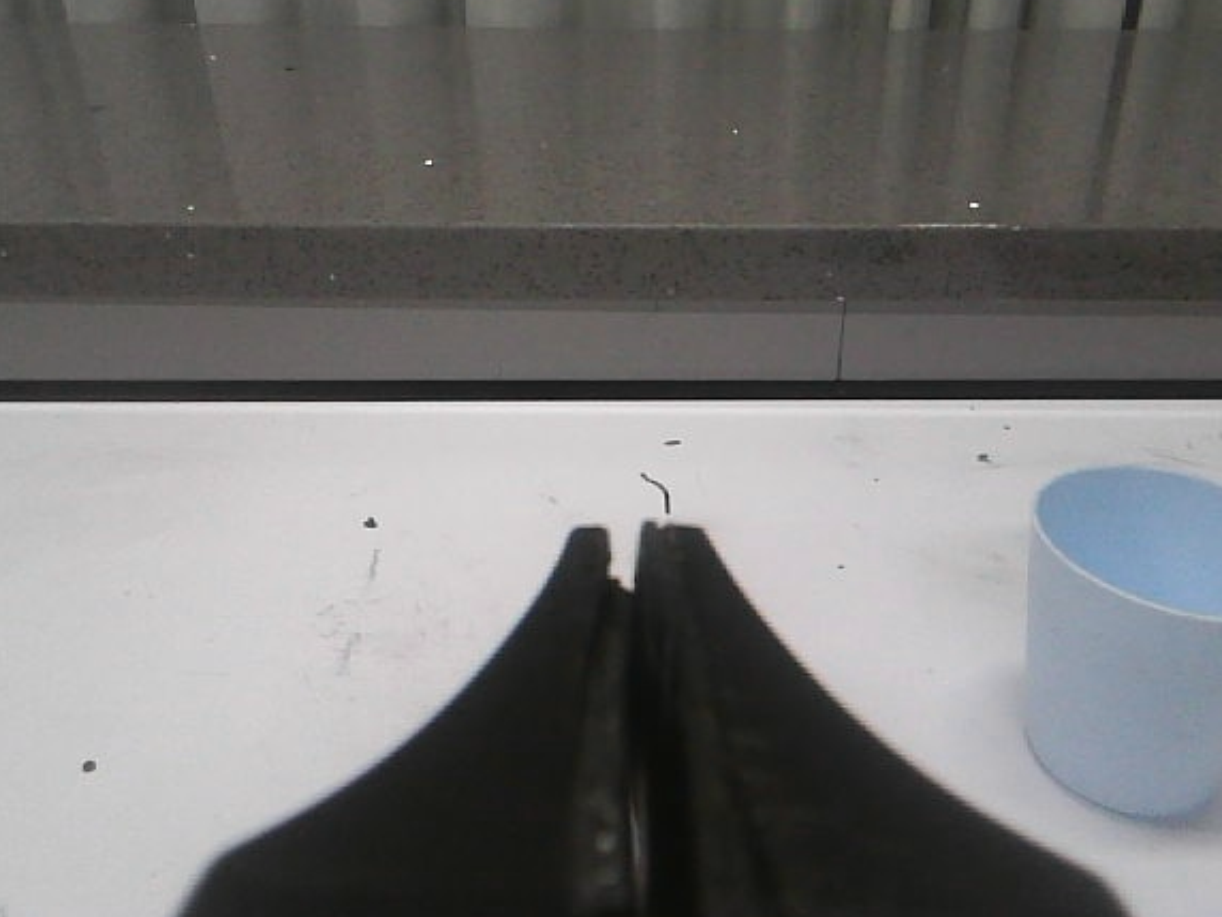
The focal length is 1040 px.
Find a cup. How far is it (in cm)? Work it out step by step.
Location: (1176, 586)
Opposite edges: (1166, 814), (1181, 475)
Size in pixels = sqrt((1181 - 1166)**2 + (814 - 475)**2) = 339 px
Actual size ~ 9.9 cm
Distance from the camera = focal length * actual size / size in pixels = 1040 * 9.9 / 339 = 30.4 cm
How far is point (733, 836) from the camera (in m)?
0.066
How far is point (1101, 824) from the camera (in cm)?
30.7
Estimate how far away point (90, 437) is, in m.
0.512
